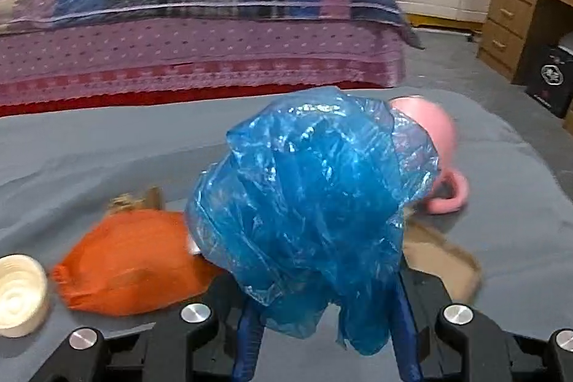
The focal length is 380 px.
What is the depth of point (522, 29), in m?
1.790
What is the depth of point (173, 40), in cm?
91.7
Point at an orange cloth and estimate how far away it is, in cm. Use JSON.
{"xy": [129, 269], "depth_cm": 19.9}
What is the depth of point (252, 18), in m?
0.941
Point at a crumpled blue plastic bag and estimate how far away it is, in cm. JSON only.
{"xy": [314, 202], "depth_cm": 7.9}
